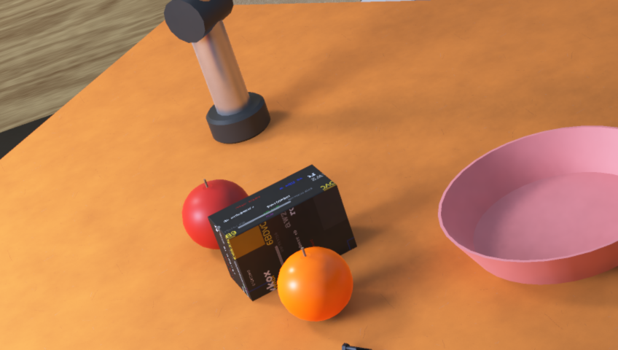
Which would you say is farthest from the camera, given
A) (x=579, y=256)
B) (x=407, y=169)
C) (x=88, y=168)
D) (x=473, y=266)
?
(x=88, y=168)

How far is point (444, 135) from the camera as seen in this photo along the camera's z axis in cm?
164.0

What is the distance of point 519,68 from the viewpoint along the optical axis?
1728 mm

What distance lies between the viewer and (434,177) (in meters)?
1.565

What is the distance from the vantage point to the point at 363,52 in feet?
6.223

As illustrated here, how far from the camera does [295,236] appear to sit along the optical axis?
1452mm

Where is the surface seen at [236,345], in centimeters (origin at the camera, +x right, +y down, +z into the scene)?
(-7.3, 17.2, 140.0)

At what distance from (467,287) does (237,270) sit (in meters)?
0.244

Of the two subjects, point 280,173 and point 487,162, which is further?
point 280,173

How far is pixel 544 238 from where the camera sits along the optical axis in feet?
4.578

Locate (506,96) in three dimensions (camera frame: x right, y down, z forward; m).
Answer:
(0.238, -0.094, 1.676)

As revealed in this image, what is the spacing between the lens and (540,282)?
4.381 feet

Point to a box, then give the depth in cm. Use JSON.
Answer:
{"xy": [280, 228], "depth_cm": 144.1}

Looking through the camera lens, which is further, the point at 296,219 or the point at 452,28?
the point at 452,28

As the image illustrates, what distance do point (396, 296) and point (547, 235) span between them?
0.163 metres

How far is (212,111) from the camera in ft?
5.892

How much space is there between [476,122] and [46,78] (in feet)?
8.173

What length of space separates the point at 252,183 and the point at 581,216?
1.432 feet
